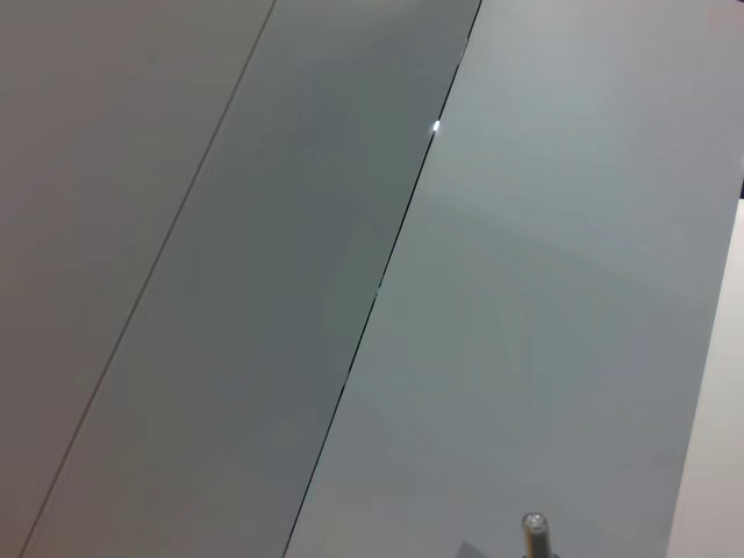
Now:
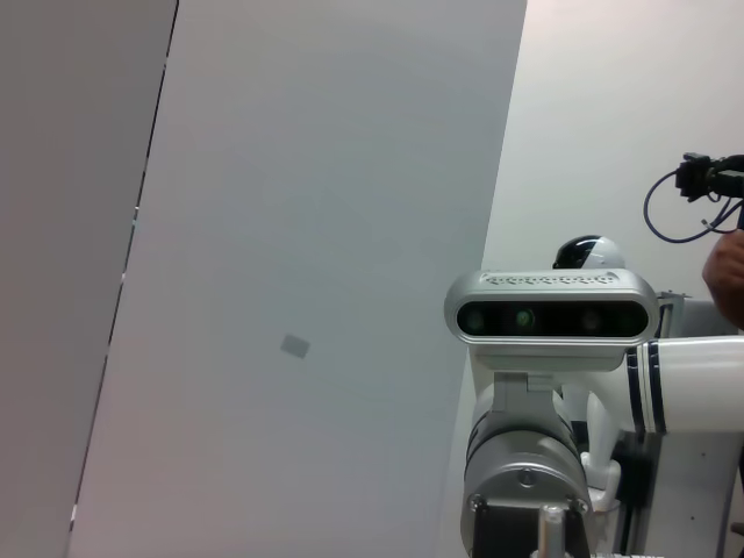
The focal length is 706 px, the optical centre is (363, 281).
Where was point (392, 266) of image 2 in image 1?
[579, 487]
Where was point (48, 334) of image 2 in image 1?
[252, 499]
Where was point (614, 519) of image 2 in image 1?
out of view
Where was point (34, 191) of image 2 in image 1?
[269, 369]
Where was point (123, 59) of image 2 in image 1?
[354, 268]
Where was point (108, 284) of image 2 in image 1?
[306, 462]
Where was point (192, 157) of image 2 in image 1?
[396, 355]
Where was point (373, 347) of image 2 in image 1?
out of view
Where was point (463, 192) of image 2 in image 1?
[660, 420]
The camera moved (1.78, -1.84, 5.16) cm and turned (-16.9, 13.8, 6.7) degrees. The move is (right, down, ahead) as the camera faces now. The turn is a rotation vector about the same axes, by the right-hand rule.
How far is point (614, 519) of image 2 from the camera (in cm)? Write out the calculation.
Same point in image 1: out of view, so can't triangulate
Estimated depth ≈ 188.0 cm
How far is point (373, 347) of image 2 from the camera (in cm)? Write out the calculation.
Same point in image 1: out of view, so can't triangulate
Estimated depth ≈ 81.0 cm
